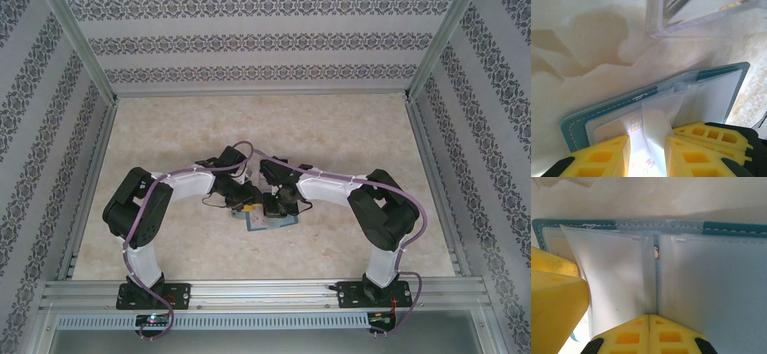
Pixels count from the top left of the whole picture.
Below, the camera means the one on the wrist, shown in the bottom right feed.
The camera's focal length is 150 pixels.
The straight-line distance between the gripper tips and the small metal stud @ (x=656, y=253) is 2 in.
